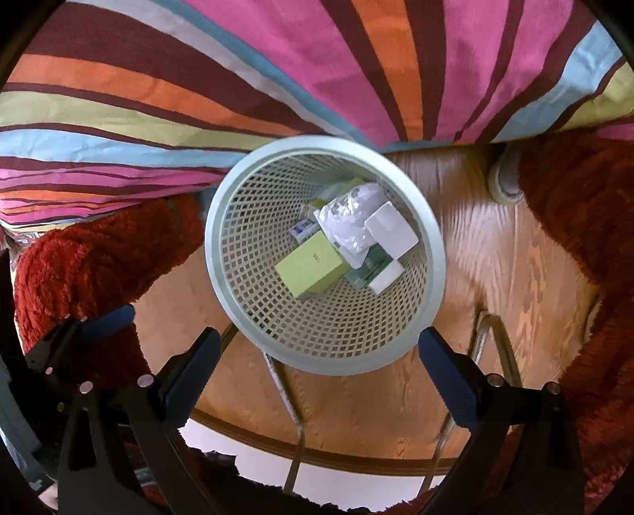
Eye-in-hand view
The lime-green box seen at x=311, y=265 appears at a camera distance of 31.7 centimeters.
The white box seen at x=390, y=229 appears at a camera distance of 20.9 centimeters.
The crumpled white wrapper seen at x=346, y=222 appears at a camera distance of 29.3 centimeters.
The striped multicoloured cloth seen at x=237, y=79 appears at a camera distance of 7.9 centimeters.
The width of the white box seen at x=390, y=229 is 3.3 centimeters.
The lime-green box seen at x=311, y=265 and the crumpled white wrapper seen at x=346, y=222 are 7.4 centimeters apart.
